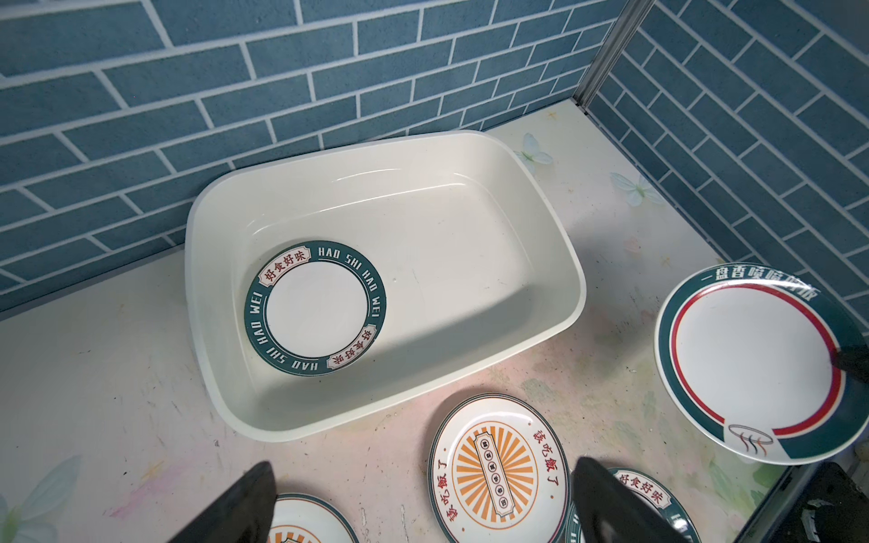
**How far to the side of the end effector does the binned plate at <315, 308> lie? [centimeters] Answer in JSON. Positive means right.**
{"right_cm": -14}

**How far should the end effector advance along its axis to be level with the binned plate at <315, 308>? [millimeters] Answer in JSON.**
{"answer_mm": 310}

